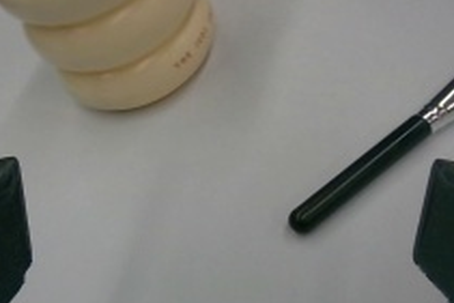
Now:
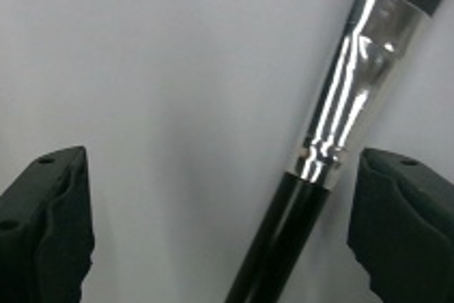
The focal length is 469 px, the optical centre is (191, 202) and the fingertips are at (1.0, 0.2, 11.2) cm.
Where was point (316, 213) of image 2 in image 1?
[416, 142]
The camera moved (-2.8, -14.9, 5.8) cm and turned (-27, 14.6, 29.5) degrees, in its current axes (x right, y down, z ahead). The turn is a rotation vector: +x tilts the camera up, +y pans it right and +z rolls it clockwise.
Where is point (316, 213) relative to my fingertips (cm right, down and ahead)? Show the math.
Same point in image 1: (416, 142)
Lens distortion: small
Corrected for the turn = (416, 142) rotated by (27, -14.6, -29.5) degrees = (193, -191)
Parallax in y = -191 - 213 = -404 px
Pixels from centre = -191 - 202 = -393 px
Depth = (focal length * move down - pixels from centre * move ahead) / parallax = (469 * (-14.9) - (-393) * 5.8) / (-404) = (-6988.1 - (-2279.4)) / (-404) = -4708.7 / (-404) = 11.7 cm
Right of the camera = (x - centre x) * depth / focal length = (316 - 191) * 11.7 / 469 = 3.1 cm
Down from the camera = (y - centre y) * depth / focal length = (213 - 202) * 11.7 / 469 = 0.3 cm
Offset = (right, down, depth) - fingertips = (3.1, 0.3, 11.7) - (1.0, 0.2, 11.2) = (2.1, 0.1, 0.5) cm
Is that point where the fingertips would close? maybe
